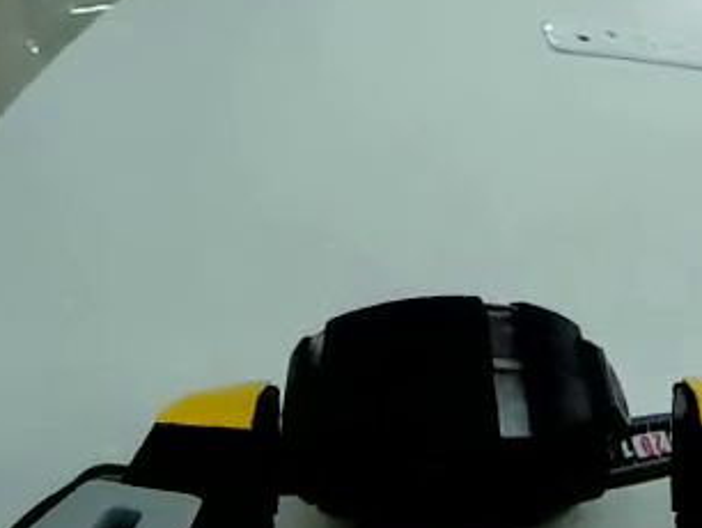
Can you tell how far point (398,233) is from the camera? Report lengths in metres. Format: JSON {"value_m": 0.232}
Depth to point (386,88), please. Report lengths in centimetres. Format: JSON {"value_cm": 30.8}
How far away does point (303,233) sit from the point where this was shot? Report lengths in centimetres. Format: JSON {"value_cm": 23.6}
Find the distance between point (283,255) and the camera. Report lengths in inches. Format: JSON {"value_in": 9.0}
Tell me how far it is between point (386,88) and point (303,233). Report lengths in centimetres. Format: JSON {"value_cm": 13.2}
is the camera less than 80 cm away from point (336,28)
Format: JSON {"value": true}
